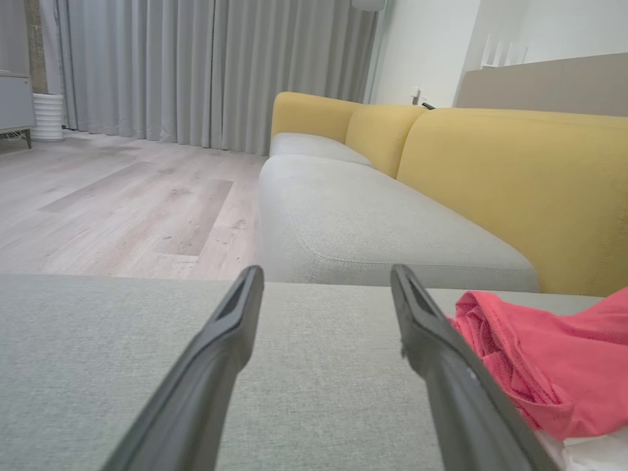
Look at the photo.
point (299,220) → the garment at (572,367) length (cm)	55.2
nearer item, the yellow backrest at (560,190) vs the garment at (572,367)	garment
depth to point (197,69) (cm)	316.3
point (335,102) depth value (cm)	268.4
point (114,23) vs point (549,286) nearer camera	point (549,286)
